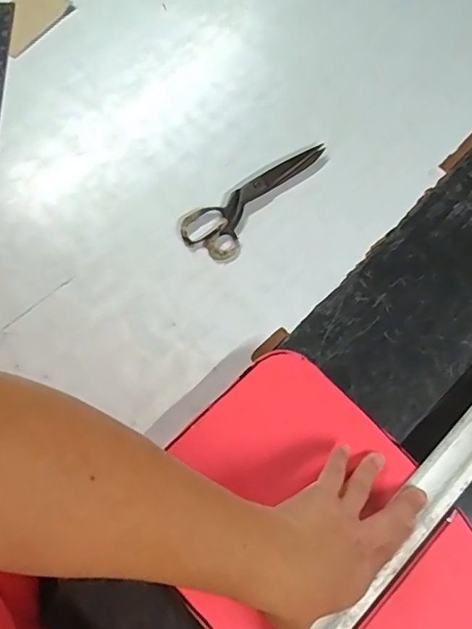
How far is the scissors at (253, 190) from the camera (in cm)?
56.0
